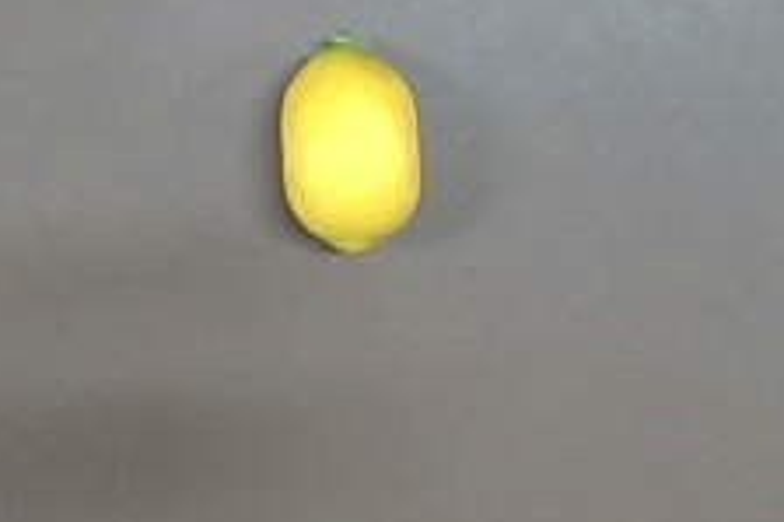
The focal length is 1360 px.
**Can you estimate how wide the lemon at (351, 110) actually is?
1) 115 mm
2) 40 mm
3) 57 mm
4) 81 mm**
3

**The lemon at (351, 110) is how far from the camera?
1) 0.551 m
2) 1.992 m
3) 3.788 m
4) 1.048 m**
1

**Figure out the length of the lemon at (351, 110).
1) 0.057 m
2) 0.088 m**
2

